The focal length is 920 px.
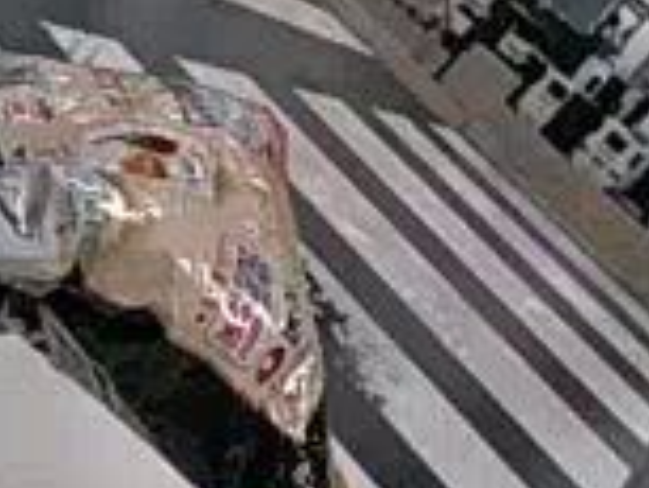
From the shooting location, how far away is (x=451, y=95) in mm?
6732

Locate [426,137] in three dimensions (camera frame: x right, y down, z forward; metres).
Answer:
(0.615, -0.652, 5.661)

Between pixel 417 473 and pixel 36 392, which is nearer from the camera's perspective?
pixel 36 392

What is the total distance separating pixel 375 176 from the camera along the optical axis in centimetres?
415.4

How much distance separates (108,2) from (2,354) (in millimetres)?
3370

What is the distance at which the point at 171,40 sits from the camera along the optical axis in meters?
3.73

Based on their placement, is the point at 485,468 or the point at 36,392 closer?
the point at 36,392

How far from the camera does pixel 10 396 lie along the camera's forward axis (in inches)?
15.59

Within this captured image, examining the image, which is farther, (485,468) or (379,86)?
(379,86)

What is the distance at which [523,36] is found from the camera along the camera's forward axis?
956.3 centimetres

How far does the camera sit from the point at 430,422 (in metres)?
2.57

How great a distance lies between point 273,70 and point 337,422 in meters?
2.54

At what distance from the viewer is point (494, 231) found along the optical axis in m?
4.89

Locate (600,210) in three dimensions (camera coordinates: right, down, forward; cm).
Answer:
(218.8, -27.5, 743.1)

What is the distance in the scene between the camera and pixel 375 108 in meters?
5.33

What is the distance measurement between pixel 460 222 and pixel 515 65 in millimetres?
4996

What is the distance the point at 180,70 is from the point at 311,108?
99.4cm
